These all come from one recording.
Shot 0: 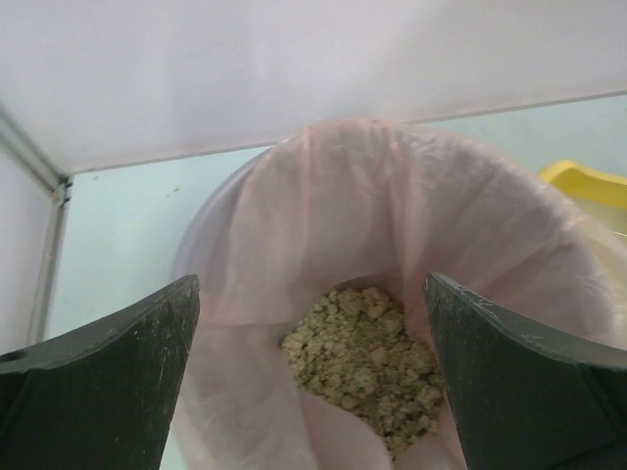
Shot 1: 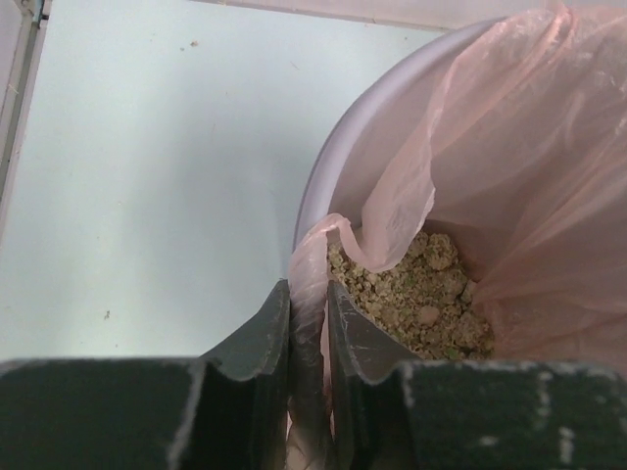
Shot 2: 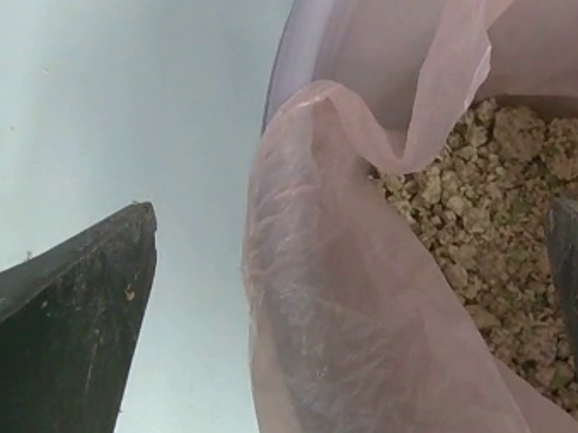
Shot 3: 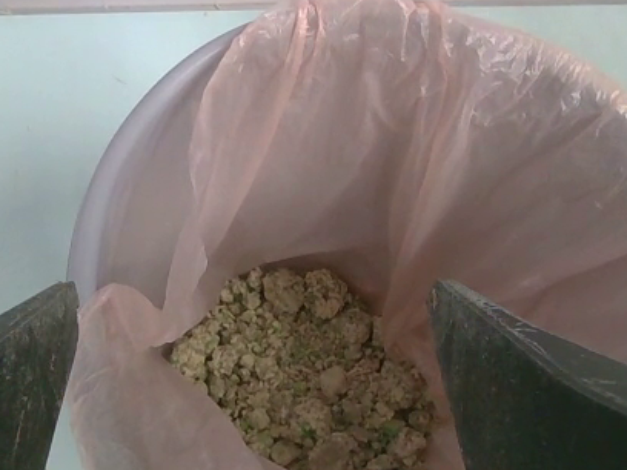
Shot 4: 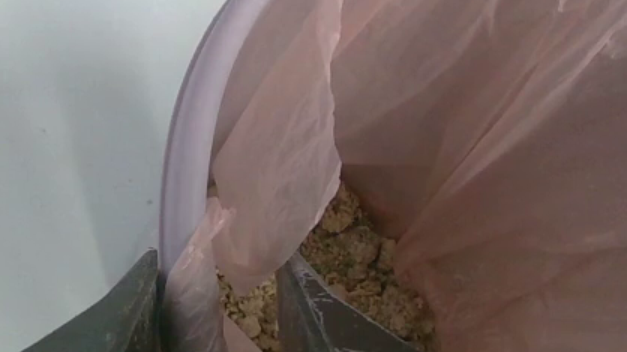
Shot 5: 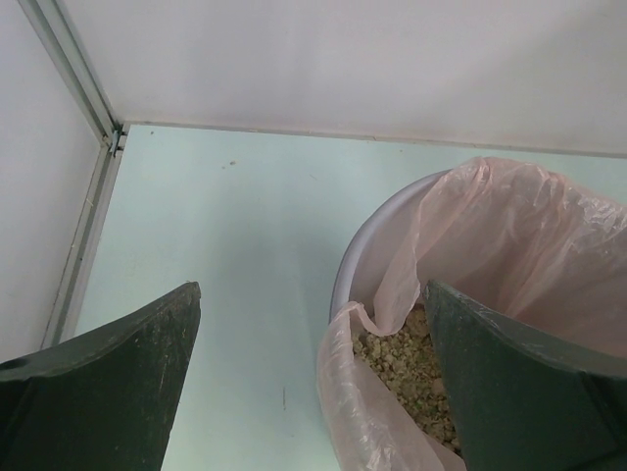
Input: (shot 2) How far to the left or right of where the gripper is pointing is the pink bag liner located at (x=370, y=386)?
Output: 0.4 centimetres right
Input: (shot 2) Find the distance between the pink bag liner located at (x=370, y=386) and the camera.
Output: around 11.3 centimetres
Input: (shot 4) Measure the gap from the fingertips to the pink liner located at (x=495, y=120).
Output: around 11.5 centimetres
